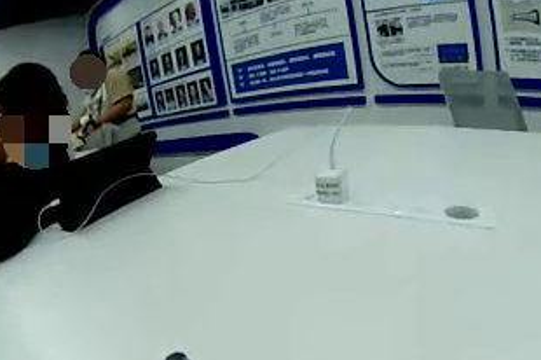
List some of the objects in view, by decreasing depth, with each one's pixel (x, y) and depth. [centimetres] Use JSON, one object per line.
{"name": "black laptop", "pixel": [93, 186], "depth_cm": 59.2}
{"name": "white power adapter", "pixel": [330, 184], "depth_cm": 46.3}

